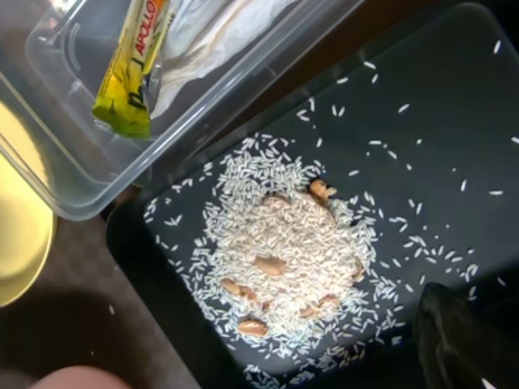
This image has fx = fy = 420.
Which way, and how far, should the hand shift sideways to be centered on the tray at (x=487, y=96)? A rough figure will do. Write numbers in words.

right one hundred fifty-eight millimetres

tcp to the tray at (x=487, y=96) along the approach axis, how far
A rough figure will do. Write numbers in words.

one hundred fifty-seven millimetres

